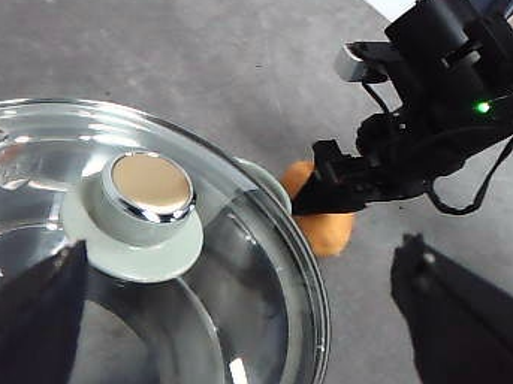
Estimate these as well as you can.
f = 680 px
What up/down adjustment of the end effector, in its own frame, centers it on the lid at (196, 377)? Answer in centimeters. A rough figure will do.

down by 23 centimeters

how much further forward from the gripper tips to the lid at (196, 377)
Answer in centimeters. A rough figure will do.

23 centimeters

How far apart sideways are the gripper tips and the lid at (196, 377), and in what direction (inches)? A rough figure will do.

left by 1 inch

